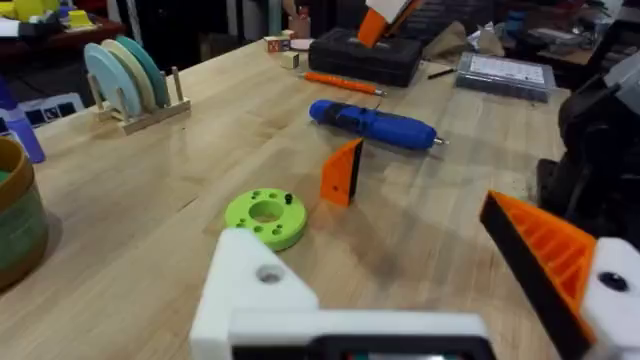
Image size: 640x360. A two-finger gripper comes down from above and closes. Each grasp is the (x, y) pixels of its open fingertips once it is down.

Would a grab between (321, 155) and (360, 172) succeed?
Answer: Yes

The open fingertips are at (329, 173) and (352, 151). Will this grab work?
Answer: Yes

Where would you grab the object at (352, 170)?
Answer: [[323, 154], [360, 172]]

